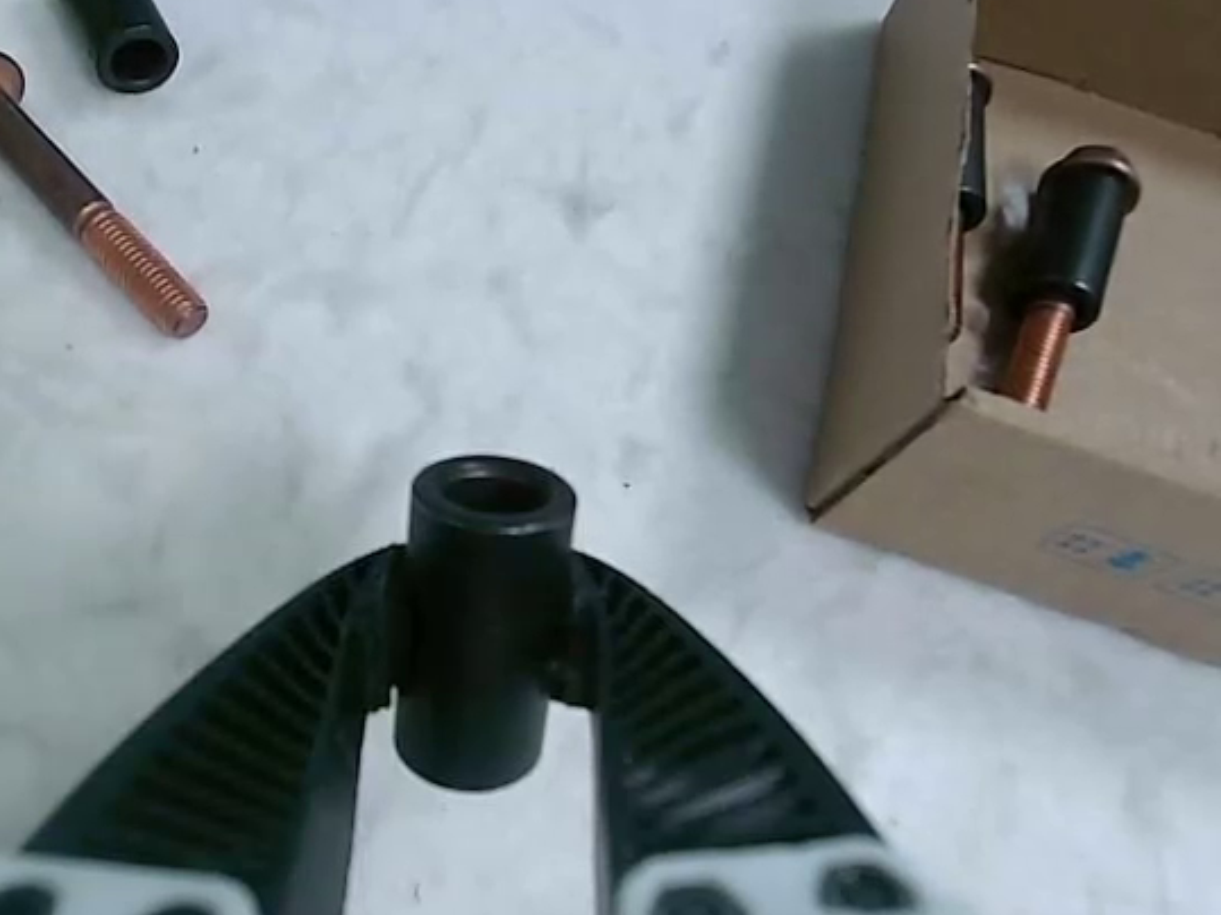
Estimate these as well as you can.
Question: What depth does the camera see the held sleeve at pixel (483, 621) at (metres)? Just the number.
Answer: 0.120

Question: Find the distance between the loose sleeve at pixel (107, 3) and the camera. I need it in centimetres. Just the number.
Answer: 21.0

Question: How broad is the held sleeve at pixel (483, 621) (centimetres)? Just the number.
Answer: 2.5

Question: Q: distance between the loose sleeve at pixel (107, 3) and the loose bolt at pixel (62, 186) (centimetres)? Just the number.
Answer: 4.2

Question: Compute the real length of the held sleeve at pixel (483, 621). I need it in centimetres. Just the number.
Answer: 4.2

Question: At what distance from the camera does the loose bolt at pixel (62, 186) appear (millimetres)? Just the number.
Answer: 197

